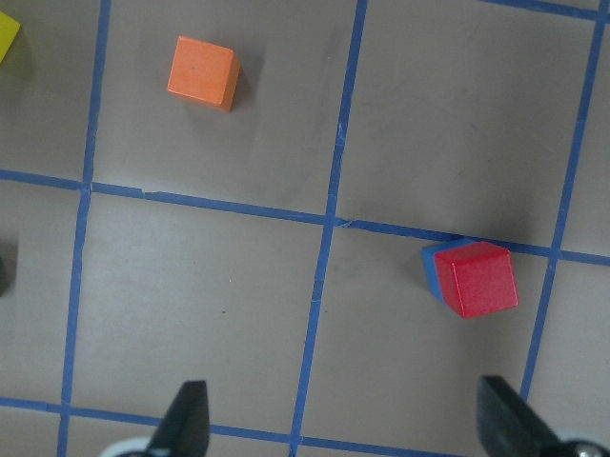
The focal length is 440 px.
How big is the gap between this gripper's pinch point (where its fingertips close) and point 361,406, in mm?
348

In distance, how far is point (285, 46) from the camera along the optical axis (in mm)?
432

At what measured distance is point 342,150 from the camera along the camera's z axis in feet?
1.461

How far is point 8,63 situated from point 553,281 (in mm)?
596

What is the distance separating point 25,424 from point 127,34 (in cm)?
42.1

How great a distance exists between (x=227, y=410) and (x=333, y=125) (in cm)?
32.2

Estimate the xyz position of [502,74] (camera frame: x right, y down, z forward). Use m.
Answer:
(0.192, -0.151, 0.440)

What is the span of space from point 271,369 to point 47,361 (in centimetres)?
23.6

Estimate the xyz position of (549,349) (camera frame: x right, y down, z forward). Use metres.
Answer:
(0.258, 0.135, 0.475)

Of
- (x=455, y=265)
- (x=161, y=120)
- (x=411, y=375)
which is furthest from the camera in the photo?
(x=411, y=375)

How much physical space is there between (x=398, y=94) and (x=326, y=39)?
90 millimetres

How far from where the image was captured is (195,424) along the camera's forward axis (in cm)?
13.0

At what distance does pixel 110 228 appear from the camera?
17.64 inches

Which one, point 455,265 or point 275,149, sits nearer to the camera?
point 455,265

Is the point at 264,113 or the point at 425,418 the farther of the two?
the point at 425,418

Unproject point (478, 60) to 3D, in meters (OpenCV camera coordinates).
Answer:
(0.167, -0.165, 0.438)

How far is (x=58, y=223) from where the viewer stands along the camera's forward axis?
1.463ft

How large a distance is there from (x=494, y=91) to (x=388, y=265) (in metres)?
0.205

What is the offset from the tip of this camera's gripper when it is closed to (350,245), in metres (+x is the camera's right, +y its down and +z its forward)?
(0.030, -0.040, 0.297)

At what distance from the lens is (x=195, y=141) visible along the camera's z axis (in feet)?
1.446

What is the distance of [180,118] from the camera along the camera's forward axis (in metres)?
0.438

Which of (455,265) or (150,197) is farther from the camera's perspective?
(150,197)

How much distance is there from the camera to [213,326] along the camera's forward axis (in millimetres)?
462

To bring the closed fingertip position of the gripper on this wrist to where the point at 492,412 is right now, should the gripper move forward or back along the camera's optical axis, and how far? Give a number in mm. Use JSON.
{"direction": "back", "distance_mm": 27}

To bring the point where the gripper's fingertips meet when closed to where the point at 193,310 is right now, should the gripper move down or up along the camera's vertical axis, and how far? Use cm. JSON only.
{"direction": "down", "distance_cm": 2.9}

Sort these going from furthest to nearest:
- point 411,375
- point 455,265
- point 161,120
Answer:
point 411,375
point 161,120
point 455,265

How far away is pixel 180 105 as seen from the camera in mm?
436
